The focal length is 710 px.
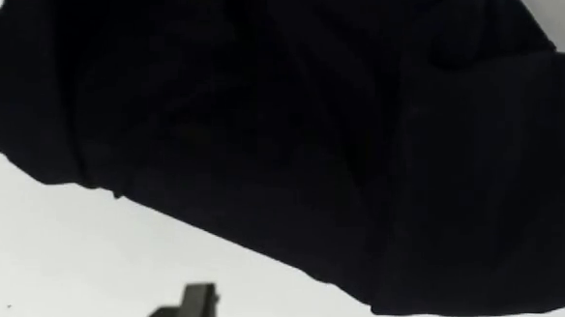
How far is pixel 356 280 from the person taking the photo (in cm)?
27.1

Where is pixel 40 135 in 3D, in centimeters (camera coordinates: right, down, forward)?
(-9.0, -0.8, 26.6)

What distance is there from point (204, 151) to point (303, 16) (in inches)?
3.19

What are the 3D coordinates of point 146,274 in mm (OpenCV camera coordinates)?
(-115, 99, 593)

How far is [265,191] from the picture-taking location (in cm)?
26.5

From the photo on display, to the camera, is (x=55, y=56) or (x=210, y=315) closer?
(x=210, y=315)

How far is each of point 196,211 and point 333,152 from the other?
2.23 inches

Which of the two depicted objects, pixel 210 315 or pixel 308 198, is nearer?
pixel 210 315

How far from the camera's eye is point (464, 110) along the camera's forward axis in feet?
0.844

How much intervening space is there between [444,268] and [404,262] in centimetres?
1.8

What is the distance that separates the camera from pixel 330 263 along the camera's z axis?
0.269 meters

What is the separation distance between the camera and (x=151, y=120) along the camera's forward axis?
0.271 metres

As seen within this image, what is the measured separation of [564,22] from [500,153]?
24.0cm

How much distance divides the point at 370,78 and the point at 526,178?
7.2 centimetres

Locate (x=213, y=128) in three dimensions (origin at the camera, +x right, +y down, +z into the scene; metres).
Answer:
(-0.026, -0.011, 0.272)

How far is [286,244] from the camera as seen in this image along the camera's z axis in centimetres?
26.9

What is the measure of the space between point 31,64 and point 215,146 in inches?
2.91

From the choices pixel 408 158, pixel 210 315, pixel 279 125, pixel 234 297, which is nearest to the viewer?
pixel 210 315

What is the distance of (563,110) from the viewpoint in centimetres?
28.8

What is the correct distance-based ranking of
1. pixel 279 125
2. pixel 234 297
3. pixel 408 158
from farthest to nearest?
pixel 234 297 > pixel 279 125 > pixel 408 158

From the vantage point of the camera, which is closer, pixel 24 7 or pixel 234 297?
pixel 24 7

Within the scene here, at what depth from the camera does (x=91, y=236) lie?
58.4 centimetres

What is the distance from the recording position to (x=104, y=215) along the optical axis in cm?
57.5
